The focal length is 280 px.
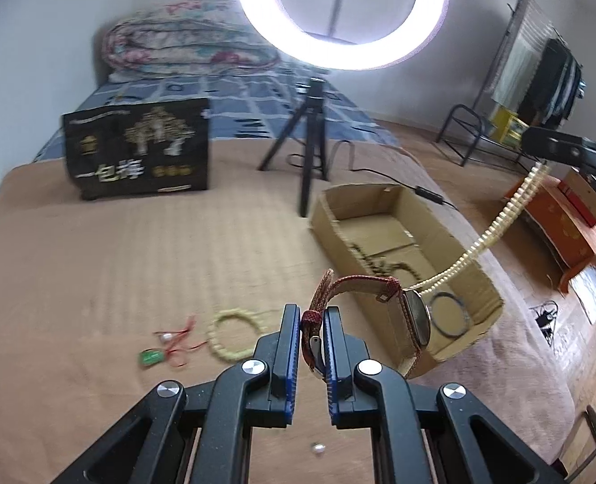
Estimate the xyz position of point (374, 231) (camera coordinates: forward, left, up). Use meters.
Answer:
(0.413, -0.118, 0.016)

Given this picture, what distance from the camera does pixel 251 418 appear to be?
0.066 m

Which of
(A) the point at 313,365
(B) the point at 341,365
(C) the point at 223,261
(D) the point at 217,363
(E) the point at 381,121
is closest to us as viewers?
(B) the point at 341,365

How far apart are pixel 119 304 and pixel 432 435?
0.310 metres

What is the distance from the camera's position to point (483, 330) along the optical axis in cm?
26.2

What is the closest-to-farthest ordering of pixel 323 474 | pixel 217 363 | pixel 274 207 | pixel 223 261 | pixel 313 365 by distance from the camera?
pixel 313 365, pixel 323 474, pixel 217 363, pixel 223 261, pixel 274 207

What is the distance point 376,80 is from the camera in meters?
1.588

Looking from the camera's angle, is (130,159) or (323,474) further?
(130,159)

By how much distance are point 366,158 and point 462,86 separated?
193.0 centimetres

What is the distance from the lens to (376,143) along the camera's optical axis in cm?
66.5

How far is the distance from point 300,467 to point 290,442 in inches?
1.05

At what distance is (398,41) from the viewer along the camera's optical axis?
0.897 ft

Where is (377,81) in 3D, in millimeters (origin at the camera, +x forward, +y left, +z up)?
(1599, -531, 1098)

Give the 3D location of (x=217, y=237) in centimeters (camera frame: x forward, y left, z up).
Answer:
(35.3, 10.6, 0.6)

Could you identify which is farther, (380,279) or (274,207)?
(274,207)

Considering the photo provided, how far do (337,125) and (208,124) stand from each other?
0.481 m

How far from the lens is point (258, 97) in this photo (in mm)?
784

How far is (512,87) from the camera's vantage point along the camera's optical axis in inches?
50.92

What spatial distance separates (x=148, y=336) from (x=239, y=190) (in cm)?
26.6

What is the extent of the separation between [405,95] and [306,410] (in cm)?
208.5

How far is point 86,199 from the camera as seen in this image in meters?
0.344

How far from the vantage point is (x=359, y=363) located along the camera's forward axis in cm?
7.8

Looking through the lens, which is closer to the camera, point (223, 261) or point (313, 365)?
point (313, 365)
